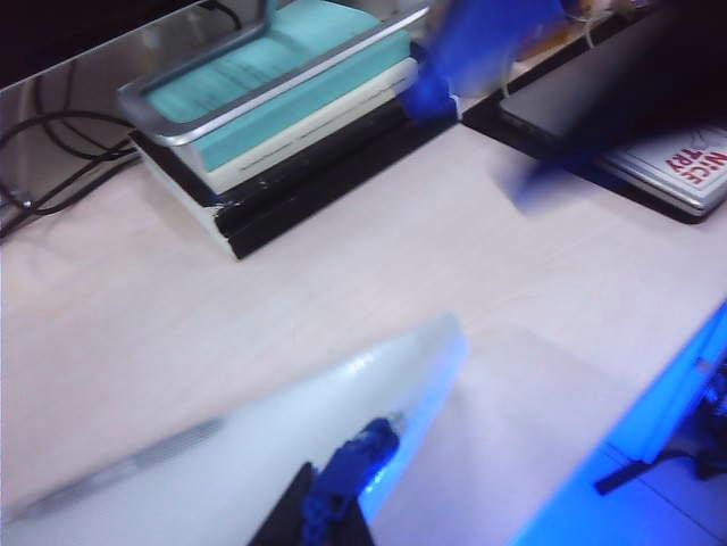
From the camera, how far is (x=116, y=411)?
38.9cm

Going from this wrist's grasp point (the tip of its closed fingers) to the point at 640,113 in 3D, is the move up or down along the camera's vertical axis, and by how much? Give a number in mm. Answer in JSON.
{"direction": "up", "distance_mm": 80}

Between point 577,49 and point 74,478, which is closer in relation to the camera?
point 74,478

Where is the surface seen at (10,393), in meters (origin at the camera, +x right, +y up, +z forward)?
(-0.292, -0.095, 0.416)

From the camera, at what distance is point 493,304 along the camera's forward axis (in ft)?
1.319

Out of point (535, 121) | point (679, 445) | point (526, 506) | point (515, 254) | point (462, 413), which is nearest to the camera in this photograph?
point (526, 506)

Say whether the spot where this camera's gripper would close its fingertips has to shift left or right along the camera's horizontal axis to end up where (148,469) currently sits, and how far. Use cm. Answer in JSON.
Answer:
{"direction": "left", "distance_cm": 14.3}

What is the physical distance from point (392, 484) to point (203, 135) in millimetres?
321

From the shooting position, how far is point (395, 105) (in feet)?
1.752

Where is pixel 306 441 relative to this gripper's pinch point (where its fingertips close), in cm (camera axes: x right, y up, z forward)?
(-3.5, -7.3, 24.6)

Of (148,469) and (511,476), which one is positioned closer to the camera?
(511,476)

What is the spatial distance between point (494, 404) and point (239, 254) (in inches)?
10.39

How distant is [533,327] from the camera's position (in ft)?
1.256

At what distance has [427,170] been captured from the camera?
52.9cm

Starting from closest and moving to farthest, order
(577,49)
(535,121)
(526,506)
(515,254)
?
(526,506)
(515,254)
(535,121)
(577,49)

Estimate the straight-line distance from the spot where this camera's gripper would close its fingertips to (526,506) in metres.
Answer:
0.247

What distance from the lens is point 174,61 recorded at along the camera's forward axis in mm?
547

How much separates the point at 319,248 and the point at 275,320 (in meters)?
0.085

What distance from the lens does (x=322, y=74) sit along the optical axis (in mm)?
495

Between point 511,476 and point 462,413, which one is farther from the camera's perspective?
point 462,413

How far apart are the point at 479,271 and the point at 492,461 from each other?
0.524 feet

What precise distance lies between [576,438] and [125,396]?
324 mm

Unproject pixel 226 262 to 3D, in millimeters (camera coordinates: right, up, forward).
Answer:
(-137, 11, 482)

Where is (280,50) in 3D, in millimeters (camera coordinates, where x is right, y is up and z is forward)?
(-97, 232, 537)

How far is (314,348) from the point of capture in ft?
1.308

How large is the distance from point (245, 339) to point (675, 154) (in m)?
0.400

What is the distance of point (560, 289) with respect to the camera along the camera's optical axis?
1.319 ft
